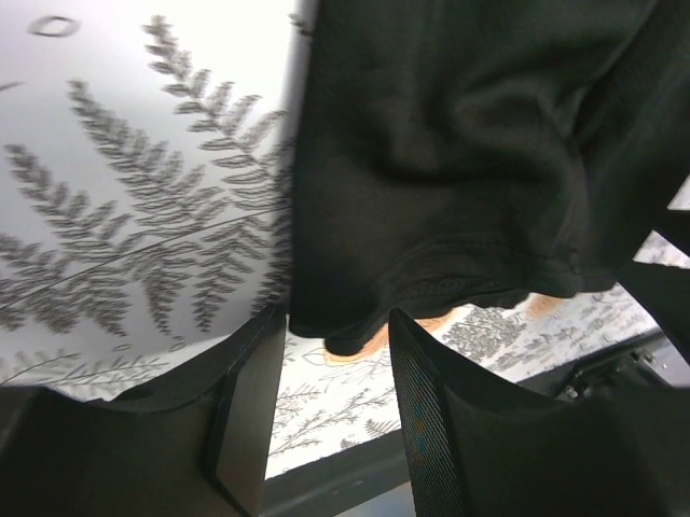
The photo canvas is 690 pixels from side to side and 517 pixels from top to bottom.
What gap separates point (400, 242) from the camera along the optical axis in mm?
148

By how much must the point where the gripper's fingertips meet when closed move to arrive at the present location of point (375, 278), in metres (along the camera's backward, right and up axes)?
(-0.001, 0.015, 0.012)

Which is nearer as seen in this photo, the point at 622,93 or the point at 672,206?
the point at 622,93

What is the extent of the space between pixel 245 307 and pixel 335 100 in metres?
0.074

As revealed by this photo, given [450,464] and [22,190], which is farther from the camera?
[22,190]

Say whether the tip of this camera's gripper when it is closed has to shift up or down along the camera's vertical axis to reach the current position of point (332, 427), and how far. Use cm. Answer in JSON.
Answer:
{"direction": "down", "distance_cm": 7.4}

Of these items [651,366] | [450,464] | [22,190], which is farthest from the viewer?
[651,366]

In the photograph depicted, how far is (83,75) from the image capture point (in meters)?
0.080

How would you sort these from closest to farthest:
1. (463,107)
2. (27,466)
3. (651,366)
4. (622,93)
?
(27,466) < (463,107) < (622,93) < (651,366)

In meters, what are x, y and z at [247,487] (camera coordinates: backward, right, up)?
(-0.092, -0.019, -0.049)

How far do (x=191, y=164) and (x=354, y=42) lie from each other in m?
0.047

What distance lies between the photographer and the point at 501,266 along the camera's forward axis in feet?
0.538

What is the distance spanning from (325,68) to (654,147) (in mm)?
172

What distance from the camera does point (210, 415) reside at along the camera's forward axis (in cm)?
6.6

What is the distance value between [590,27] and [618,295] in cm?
28.2

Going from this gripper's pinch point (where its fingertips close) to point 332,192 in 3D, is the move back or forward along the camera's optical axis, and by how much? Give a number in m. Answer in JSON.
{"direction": "back", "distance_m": 0.030}

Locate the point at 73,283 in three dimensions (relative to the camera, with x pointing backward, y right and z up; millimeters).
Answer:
(-107, -67, -5)

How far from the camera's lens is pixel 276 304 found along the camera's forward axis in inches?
5.73

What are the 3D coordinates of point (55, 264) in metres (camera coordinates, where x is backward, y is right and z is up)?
(-0.101, -0.068, 0.000)

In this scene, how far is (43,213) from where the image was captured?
0.304 ft

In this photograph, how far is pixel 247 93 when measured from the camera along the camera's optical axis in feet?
0.318

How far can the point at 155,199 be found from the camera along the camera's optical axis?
4.05 inches

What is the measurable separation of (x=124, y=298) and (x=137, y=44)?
6.7 cm

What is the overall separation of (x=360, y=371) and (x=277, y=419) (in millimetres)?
46

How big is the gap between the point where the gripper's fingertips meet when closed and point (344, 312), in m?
0.005

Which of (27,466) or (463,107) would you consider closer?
(27,466)

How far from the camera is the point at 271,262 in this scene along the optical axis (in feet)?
0.440
